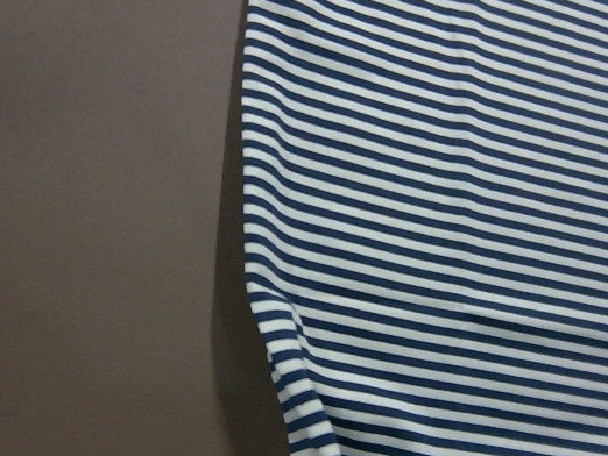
Looking at this photo, what's the depth of the point at (374, 11)?
Options: 21 cm | 13 cm | 7 cm
21 cm
Looking at this photo, what's the depth of the point at (336, 111)?
Options: 44 cm | 9 cm | 97 cm | 20 cm
20 cm
Looking at this photo, what's the depth of the point at (184, 15)?
Options: 10 cm | 19 cm
19 cm
Looking at this photo, what's the depth of the point at (220, 136)?
Options: 9 cm | 19 cm
19 cm
Looking at this photo, what's the depth of the point at (209, 433)?
Options: 12 cm | 9 cm | 17 cm
17 cm
